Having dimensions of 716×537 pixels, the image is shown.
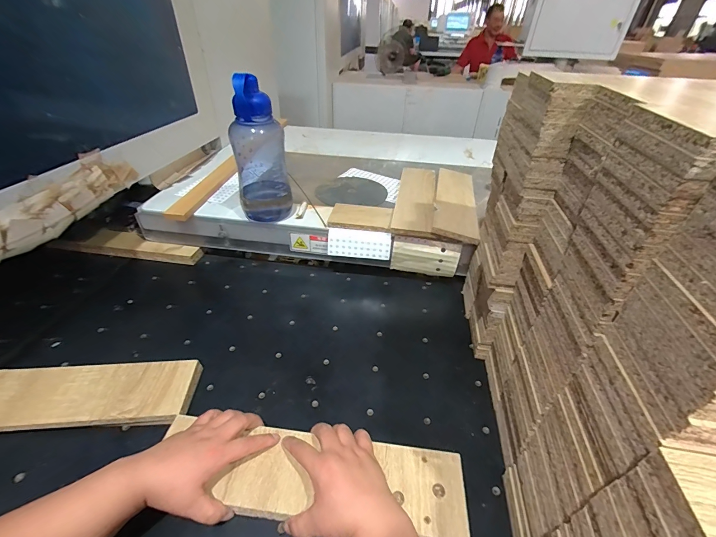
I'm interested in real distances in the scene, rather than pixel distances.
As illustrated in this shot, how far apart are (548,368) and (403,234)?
1.198 feet

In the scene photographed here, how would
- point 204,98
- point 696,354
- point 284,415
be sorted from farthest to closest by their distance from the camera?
point 204,98, point 284,415, point 696,354

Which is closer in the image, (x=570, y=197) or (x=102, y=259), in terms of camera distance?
(x=570, y=197)

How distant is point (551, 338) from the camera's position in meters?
0.349

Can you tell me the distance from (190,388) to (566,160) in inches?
23.23

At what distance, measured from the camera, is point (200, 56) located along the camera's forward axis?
1.014 m

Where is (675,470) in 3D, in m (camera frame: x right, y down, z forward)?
(0.186, 0.118, 0.191)

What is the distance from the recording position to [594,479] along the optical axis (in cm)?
25.9

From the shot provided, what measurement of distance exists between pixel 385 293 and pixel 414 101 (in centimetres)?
205.5

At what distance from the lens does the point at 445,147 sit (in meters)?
1.101

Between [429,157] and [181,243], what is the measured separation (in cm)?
76.3

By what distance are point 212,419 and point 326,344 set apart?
21.9cm

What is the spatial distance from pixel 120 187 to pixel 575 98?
2.724ft

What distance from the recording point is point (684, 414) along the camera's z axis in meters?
0.194

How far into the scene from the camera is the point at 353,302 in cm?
66.8

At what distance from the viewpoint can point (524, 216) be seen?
1.367 ft

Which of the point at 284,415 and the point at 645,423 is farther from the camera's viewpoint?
the point at 284,415

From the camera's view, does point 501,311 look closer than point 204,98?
Yes

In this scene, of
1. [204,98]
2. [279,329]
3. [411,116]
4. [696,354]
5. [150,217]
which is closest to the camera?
[696,354]

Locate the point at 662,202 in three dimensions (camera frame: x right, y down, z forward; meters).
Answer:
(0.202, -0.043, 0.216)

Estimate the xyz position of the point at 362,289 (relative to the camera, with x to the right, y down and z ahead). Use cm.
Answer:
(1.0, 4.5, 70.3)

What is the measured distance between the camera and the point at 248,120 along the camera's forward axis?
23.97 inches

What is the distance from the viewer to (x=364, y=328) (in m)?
0.616
